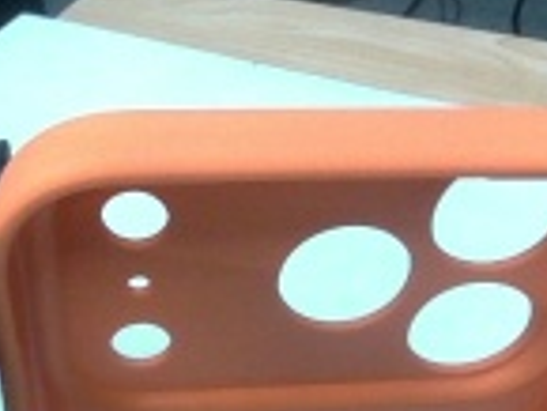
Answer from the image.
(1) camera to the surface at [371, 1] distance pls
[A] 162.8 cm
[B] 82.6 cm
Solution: A
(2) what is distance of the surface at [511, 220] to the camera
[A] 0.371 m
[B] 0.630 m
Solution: A
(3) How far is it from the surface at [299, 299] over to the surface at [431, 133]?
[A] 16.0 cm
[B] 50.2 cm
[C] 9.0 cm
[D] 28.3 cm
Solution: D
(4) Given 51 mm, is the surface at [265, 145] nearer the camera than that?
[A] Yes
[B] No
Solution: B
